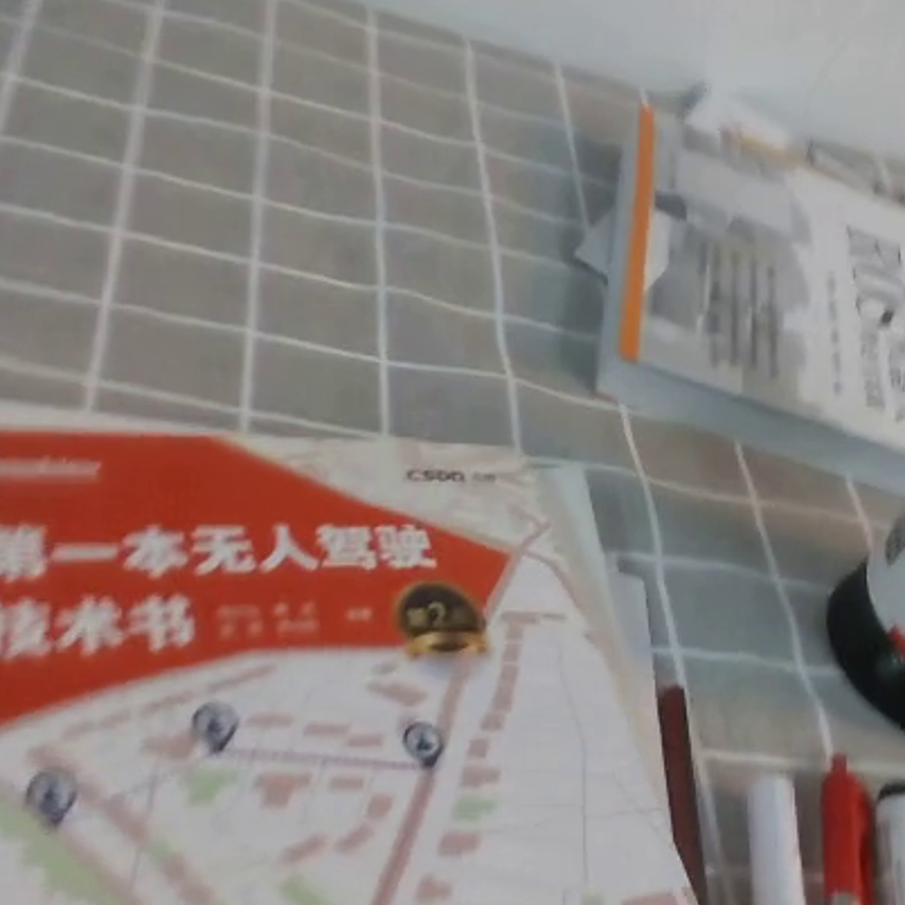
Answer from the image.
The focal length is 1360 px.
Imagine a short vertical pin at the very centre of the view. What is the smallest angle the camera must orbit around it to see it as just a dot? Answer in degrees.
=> 48 deg.
